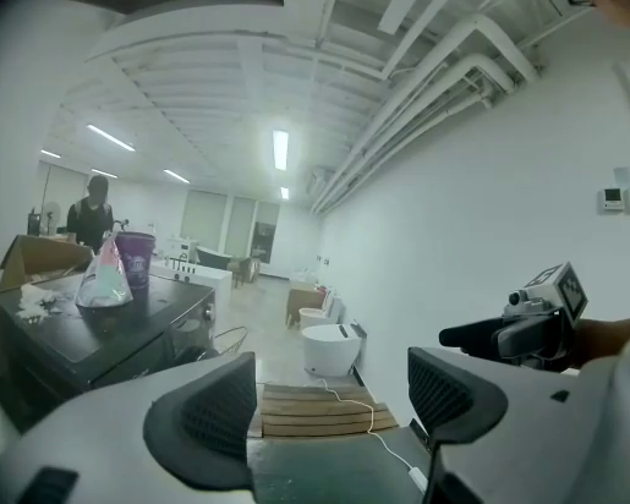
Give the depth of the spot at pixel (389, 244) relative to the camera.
1.73 m
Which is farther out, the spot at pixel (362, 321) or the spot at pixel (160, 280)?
the spot at pixel (362, 321)
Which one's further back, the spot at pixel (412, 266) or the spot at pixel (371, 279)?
the spot at pixel (371, 279)
